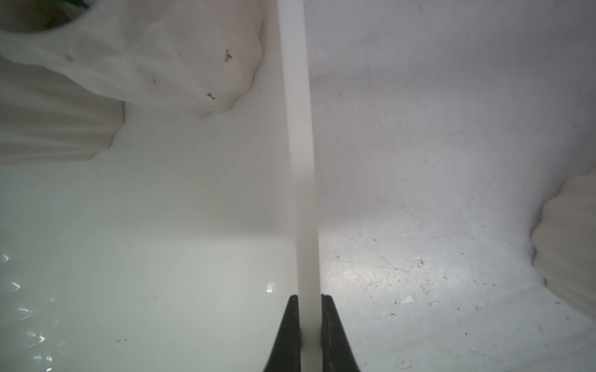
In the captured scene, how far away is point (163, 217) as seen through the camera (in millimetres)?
139

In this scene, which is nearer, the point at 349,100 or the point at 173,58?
the point at 173,58

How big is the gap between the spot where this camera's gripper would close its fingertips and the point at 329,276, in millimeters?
51

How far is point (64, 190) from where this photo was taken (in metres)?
0.139

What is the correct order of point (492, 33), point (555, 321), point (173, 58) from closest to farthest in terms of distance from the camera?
point (173, 58) → point (492, 33) → point (555, 321)

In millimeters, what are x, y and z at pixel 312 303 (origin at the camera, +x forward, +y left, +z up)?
(73, -1, -38)

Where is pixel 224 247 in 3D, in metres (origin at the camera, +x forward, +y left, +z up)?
(0.140, 0.056, -0.038)

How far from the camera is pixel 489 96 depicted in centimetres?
12.3

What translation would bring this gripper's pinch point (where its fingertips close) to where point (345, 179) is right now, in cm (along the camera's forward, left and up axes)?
(3.9, -2.4, 5.5)

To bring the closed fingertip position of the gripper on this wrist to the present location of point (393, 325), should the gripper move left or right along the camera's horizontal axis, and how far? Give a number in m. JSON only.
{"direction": "right", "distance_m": 0.060}

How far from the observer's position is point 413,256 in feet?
0.458

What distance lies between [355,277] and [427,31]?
0.148 meters

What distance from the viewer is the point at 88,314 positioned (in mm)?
154

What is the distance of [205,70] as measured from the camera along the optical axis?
0.330 feet

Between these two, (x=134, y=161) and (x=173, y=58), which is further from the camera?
(x=134, y=161)

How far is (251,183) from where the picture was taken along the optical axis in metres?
0.134

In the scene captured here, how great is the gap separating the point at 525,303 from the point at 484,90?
0.136 metres

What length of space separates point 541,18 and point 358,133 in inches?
4.51

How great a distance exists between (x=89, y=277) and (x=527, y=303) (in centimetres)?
30.4

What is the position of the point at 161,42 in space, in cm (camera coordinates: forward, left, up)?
(8.4, 5.9, 5.4)

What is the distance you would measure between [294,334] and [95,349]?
0.637 feet

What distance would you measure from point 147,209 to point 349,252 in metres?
0.137

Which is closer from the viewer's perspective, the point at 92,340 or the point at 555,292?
the point at 555,292

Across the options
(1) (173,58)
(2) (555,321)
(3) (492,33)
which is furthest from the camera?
(2) (555,321)

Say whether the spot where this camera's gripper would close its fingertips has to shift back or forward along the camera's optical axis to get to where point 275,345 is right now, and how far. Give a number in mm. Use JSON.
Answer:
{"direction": "back", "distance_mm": 29}

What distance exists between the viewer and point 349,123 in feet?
0.425

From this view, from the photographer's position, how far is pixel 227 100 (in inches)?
4.80
